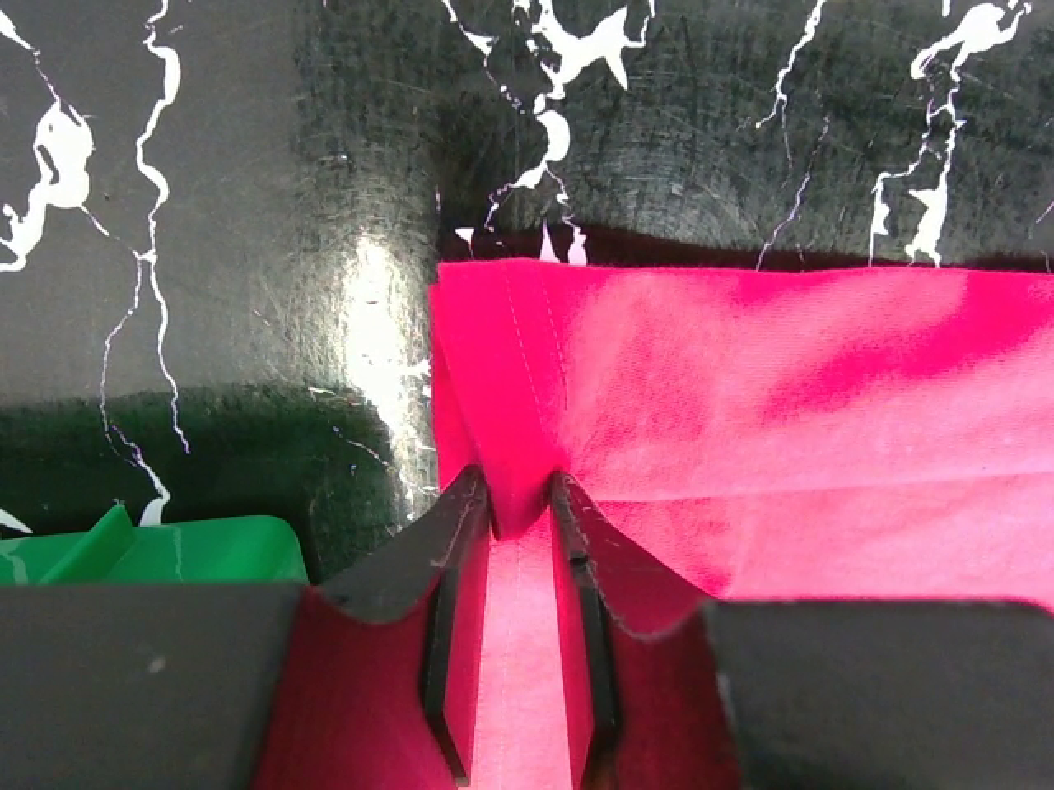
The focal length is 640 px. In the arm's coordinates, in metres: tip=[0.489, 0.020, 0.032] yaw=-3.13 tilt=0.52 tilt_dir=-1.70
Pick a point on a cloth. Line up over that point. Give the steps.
Cloth: at (832, 435)
Spot straight below the gripper: (521, 484)
Offset right in the picture ≈ 0.077 m
Offset up in the picture ≈ 0.007 m
Picture right, in the arm's axes = (cos(yaw), sin(yaw)) = (cos(-3.13), sin(-3.13)) = (-1.000, -0.012)
Picture up, in the arm's axes = (-sin(yaw), cos(yaw)) = (0.012, -1.000)
Move = offset right × picture right + offset up × picture up = 0.077 × (-1.000, -0.012) + 0.007 × (0.012, -1.000) = (-0.077, -0.008) m
Target = tip + move = (0.489, 0.020) + (-0.077, -0.008) = (0.412, 0.012) m
Length of the move = √((-0.077)² + (-0.008)²) = 0.077 m
Already lined up (within 0.02 m)? 0.077 ≥ 0.02, so no
